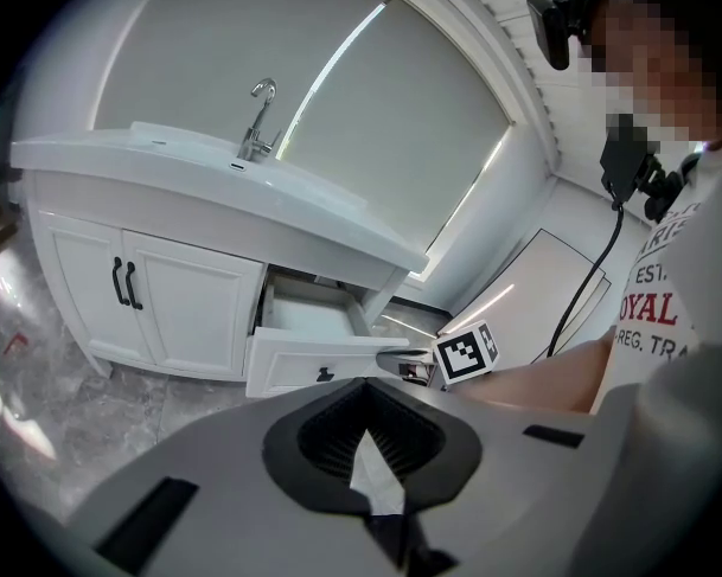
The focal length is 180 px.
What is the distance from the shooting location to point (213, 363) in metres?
0.45

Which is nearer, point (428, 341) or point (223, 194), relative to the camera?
point (223, 194)

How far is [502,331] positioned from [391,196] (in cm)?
181.4

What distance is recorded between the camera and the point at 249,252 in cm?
30.6

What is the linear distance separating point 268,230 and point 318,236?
3.61 inches

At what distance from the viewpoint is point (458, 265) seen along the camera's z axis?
6.996 ft

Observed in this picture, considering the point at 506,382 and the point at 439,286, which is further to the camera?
the point at 439,286

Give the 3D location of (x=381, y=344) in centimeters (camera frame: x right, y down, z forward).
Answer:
(4.3, 12.0, 37.1)

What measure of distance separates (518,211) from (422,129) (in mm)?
1764

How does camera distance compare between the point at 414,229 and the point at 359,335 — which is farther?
the point at 414,229

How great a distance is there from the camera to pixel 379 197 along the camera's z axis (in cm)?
156.8

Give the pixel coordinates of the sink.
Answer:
[199, 180]

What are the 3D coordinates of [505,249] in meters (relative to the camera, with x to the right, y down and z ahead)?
(2.111, -0.585, 2.158)

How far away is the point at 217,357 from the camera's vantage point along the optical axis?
1.442ft

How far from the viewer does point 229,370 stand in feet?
1.61

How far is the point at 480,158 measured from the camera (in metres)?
1.51

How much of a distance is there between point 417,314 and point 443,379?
214.0 cm

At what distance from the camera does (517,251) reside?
2.02 meters
